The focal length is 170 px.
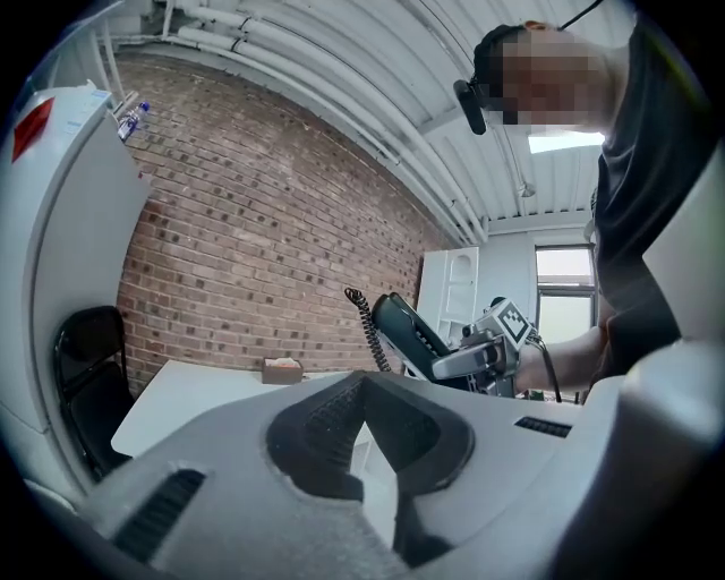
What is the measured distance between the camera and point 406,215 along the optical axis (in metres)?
1.67

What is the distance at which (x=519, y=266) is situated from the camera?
196.5cm

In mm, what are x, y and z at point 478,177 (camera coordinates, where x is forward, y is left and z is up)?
(1636, -1416, 1325)

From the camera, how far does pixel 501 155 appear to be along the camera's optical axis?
125.1cm

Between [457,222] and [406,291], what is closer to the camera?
[406,291]

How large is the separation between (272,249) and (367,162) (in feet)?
3.78

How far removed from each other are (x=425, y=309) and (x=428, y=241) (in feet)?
2.82

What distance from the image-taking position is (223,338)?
0.73m

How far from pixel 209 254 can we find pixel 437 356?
1022 mm

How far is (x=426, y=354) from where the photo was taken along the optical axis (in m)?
0.20

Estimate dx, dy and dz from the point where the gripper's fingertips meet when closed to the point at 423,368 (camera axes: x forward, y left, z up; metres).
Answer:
(0.093, -0.072, -0.055)

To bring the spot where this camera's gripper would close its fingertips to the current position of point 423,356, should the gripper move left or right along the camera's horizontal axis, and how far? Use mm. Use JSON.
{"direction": "right", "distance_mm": 71}

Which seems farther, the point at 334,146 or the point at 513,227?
the point at 513,227

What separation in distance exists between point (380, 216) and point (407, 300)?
0.84 m

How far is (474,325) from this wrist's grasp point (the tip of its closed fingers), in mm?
239

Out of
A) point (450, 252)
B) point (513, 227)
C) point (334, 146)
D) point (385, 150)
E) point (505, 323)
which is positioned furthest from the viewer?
point (513, 227)

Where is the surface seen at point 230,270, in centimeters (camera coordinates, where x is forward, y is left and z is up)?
(75.5, 67.9, 8.2)

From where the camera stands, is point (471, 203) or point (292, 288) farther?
point (471, 203)

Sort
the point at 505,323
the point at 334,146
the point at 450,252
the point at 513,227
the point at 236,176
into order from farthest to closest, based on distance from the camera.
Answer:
1. the point at 513,227
2. the point at 450,252
3. the point at 334,146
4. the point at 236,176
5. the point at 505,323

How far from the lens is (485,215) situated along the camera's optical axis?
2.27m

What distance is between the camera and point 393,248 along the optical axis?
153.6 centimetres

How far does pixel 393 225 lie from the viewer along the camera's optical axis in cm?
154.2

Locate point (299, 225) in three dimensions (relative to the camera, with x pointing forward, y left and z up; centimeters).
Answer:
(99.1, 38.6, 37.2)

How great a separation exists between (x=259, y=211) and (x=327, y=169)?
601 mm

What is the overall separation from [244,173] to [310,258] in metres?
0.65

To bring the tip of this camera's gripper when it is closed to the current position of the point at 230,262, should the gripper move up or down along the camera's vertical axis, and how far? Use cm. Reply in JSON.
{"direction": "up", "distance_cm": 17.7}

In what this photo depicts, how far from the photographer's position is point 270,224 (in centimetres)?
87.8
